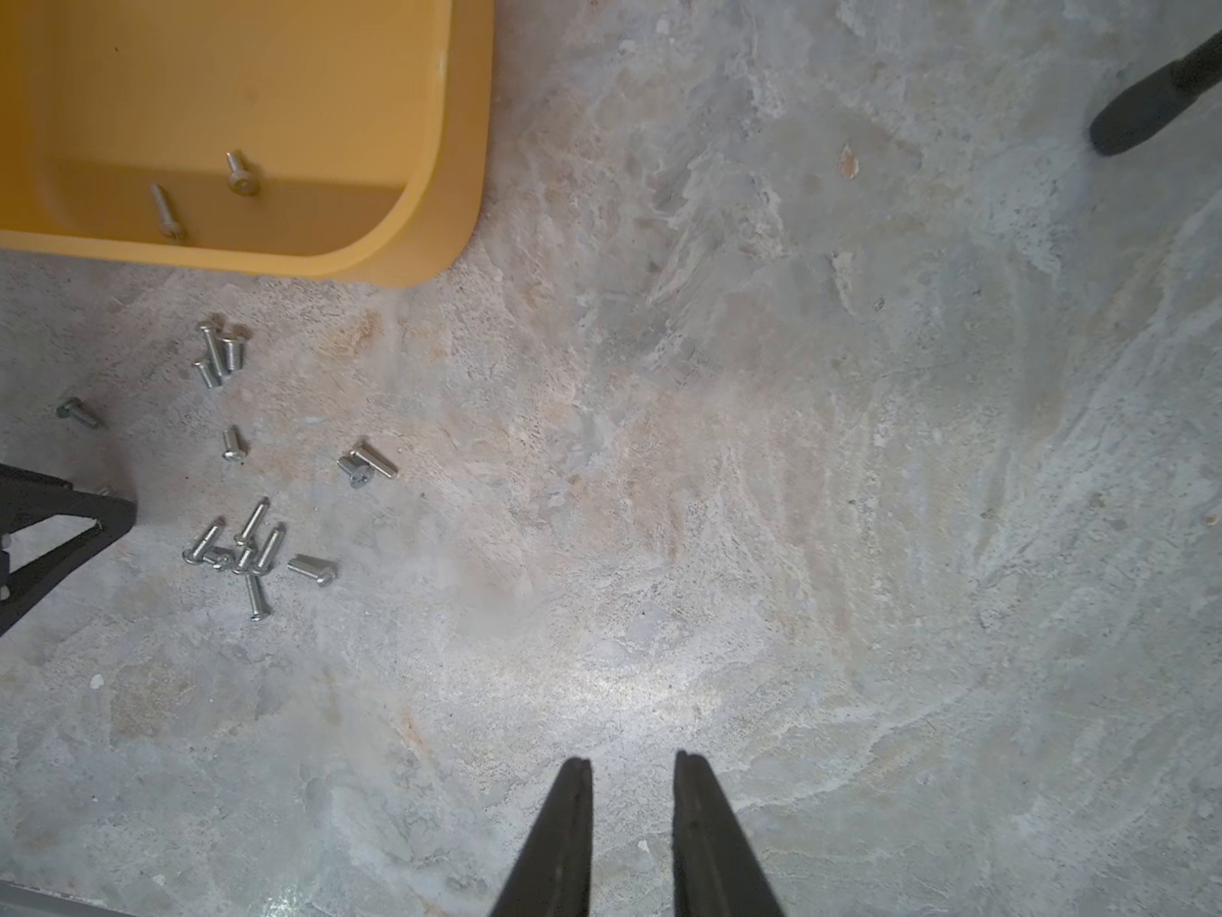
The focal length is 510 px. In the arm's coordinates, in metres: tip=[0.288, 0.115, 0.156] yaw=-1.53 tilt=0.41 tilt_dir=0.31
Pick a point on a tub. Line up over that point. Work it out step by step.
Tub: pixel (82, 100)
Where the gripper would land: (671, 580)
Offset right in the picture: about -0.276 m
Offset up in the picture: about 0.206 m
Picture right, in the arm's axes = (cos(yaw), sin(yaw)) = (cos(-1.53), sin(-1.53)) = (0.041, -0.999)
Picture up, in the arm's axes = (-sin(yaw), cos(yaw)) = (0.999, 0.041)
Move = offset right * picture right + offset up * picture up = -0.276 * (0.041, -0.999) + 0.206 * (0.999, 0.041) = (0.194, 0.284) m
Goal = tip + move = (0.288, 0.115) + (0.194, 0.284) = (0.482, 0.399) m
Distance to move = sqrt(0.194^2 + 0.284^2) = 0.344 m
Lined up already (within 0.02 m)? 0.344 >= 0.02, so no
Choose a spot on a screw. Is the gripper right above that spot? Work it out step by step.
Screw: pixel (71, 409)
Where the gripper would land: (671, 580)
Offset right in the picture: about -0.301 m
Offset up in the picture: about 0.073 m
Picture right, in the arm's axes = (cos(yaw), sin(yaw)) = (cos(-1.53), sin(-1.53)) = (0.041, -0.999)
Picture up, in the arm's axes = (-sin(yaw), cos(yaw)) = (0.999, 0.041)
Move = offset right * picture right + offset up * picture up = -0.301 * (0.041, -0.999) + 0.073 * (0.999, 0.041) = (0.061, 0.304) m
Goal = tip + move = (0.288, 0.115) + (0.061, 0.304) = (0.349, 0.419) m
Distance to move = sqrt(0.061^2 + 0.304^2) = 0.310 m
Lined up (within 0.02 m)? 0.310 >= 0.02, so no
